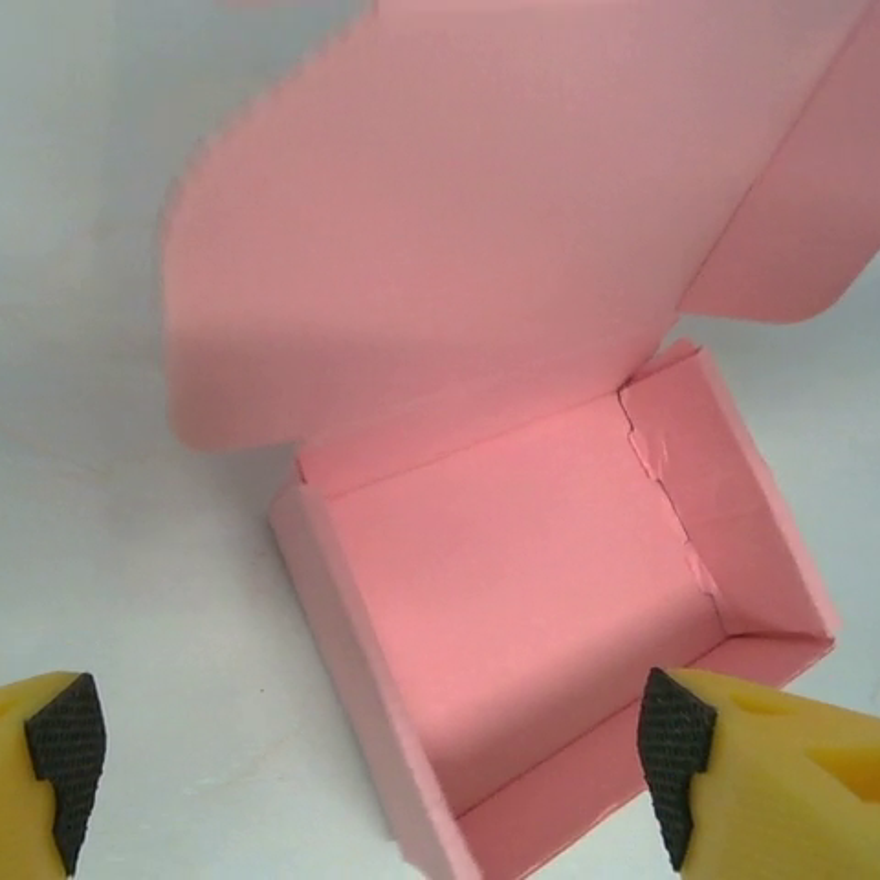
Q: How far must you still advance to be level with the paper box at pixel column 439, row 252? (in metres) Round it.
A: 0.08 metres
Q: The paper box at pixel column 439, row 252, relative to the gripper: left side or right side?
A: right
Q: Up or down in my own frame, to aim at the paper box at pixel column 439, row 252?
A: up
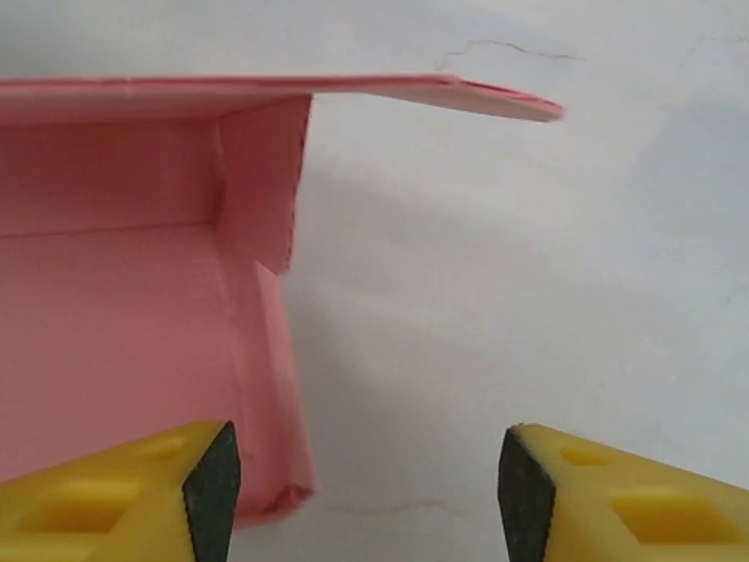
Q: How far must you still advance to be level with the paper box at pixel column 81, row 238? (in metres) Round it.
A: 0.11 metres
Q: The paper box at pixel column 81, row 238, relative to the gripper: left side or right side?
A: left
